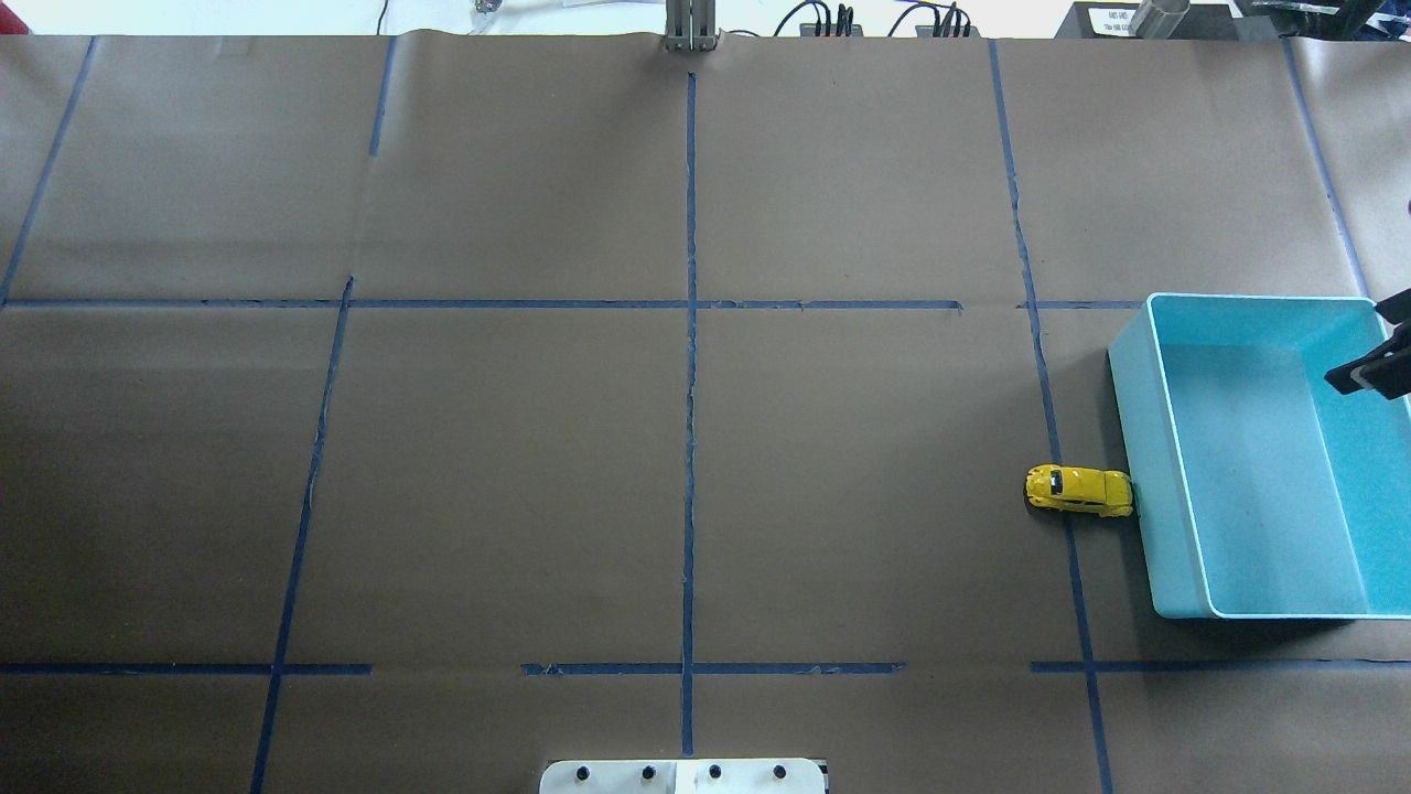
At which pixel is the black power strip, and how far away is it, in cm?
(959, 24), 112.9 cm
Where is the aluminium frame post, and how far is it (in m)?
(689, 24), 0.990 m
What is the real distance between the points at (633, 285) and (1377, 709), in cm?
87.5
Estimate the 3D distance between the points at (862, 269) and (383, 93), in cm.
65.5
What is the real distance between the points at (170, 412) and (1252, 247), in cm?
126.6
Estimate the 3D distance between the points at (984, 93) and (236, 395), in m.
0.99
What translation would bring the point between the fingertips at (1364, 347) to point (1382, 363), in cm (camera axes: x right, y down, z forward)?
-5.0, 1.6, -7.4
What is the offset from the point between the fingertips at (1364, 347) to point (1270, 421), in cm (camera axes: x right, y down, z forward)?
8.2, 6.7, 21.7
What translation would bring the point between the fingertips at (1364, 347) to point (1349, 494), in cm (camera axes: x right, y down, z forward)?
14.3, 14.3, 18.7
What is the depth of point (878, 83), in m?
1.02
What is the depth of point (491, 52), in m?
1.03
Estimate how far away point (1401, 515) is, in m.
0.76
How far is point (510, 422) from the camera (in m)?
0.85
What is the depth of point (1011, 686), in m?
0.76
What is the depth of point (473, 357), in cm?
86.8
